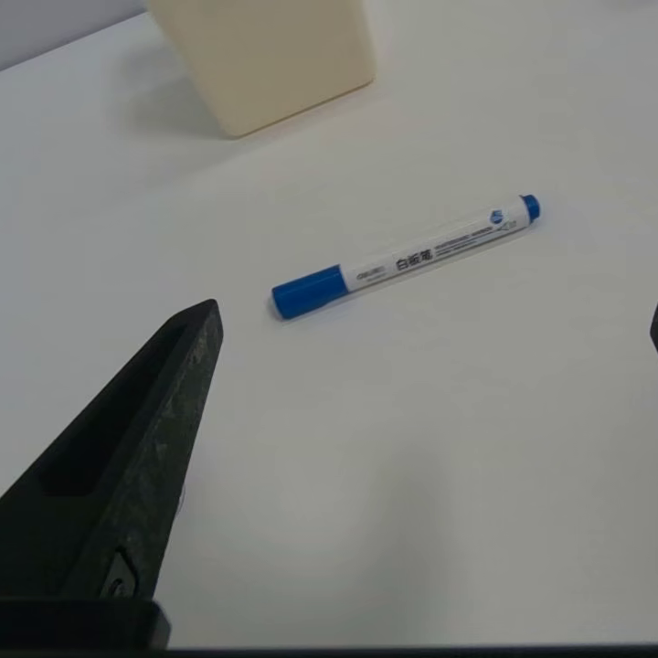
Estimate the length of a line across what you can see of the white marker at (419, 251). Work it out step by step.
True size ≈ 14.5 cm
Opposite edges: (275, 305), (540, 207)
Size in the image = √((540 - 275)² + (305 - 207)²) = 283 px
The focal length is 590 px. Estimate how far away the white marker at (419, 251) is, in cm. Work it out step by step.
Distance from the camera = focal length × true size / size in the image = 590 × 14.5 / 283 = 30.2 cm
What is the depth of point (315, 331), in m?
0.31
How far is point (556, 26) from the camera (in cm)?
38.1
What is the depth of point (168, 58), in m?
0.45
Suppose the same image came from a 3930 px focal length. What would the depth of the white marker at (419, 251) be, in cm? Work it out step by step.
Distance from the camera = focal length × true size / size in the image = 3930 × 14.5 / 283 = 201.4 cm
